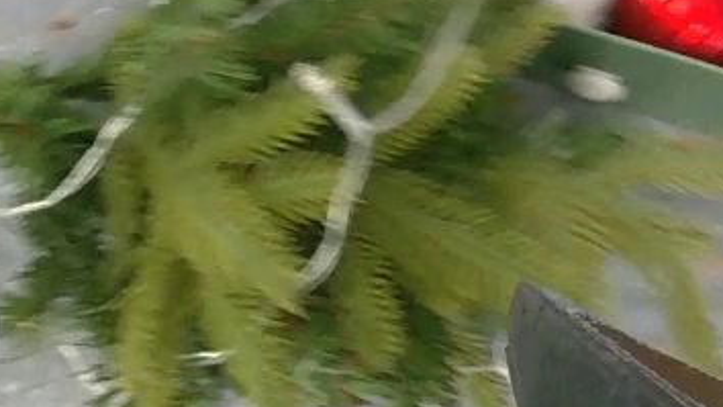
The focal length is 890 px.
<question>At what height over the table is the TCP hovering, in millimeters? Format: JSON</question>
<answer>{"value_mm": 244}</answer>
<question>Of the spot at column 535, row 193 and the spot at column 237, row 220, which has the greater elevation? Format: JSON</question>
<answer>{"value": "spot at column 237, row 220"}</answer>
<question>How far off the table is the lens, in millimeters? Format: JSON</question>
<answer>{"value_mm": 389}</answer>
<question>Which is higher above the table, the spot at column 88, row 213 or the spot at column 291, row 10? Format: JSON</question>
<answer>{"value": "spot at column 291, row 10"}</answer>
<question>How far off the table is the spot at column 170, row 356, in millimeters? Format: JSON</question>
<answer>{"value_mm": 137}</answer>
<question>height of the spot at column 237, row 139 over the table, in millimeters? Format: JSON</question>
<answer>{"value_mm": 152}</answer>
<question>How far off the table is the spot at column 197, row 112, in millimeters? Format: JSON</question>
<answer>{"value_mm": 137}</answer>
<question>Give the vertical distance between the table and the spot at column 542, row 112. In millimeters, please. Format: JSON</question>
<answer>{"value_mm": 0}</answer>
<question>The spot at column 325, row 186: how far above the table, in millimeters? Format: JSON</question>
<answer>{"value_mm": 156}</answer>
